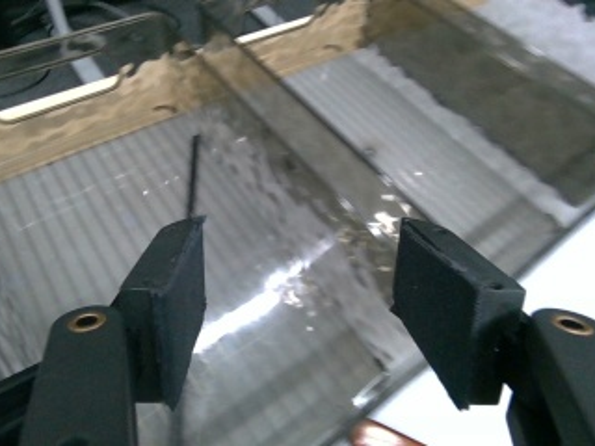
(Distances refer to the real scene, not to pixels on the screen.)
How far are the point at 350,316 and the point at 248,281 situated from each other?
0.06m

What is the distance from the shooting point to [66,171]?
0.27 meters

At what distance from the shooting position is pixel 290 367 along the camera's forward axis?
0.22 metres

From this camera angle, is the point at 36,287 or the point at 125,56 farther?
the point at 125,56

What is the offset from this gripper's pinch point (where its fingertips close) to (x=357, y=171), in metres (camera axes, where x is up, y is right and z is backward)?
(0.034, 0.031, -0.102)

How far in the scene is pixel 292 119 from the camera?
0.789 feet

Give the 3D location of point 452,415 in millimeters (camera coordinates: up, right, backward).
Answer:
(-104, 83, -224)

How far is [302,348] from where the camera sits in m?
0.23

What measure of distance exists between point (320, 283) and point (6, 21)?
127.7cm

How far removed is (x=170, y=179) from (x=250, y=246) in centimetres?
7.6

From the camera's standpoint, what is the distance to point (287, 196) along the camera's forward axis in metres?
0.23

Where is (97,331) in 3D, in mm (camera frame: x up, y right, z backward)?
(-17, -32, -61)

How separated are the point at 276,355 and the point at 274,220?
3.29 inches

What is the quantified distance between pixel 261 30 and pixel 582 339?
32.5cm

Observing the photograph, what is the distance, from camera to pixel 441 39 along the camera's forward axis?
0.31 meters

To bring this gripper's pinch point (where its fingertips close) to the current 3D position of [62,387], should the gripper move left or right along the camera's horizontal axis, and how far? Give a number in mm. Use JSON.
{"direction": "left", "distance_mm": 31}

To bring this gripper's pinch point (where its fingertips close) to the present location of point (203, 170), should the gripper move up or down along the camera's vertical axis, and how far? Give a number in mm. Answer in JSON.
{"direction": "up", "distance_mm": 45}

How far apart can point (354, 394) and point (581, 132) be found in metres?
0.22

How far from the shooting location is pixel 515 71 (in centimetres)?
29.3

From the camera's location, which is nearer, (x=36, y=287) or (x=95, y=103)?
(x=36, y=287)

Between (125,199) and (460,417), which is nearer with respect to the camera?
(460,417)

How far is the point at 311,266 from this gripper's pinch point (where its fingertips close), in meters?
0.13

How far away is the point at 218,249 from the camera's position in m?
0.25

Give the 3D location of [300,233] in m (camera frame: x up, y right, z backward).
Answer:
(-0.006, 0.001, -0.237)

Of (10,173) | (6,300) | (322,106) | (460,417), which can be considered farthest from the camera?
(322,106)

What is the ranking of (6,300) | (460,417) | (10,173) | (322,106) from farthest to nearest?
(322,106) → (10,173) → (460,417) → (6,300)

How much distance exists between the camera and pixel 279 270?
249 millimetres
